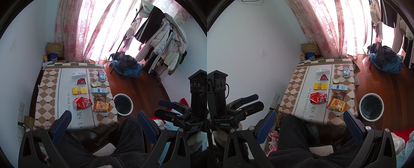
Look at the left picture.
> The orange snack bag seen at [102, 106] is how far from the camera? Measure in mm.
523 mm
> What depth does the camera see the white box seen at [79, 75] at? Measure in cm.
59.3 cm
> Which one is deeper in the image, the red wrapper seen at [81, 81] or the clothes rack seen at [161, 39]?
the clothes rack
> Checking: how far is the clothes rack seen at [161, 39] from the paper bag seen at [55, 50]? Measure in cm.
167.1 cm
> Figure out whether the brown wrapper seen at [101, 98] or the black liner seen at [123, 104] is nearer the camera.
the brown wrapper
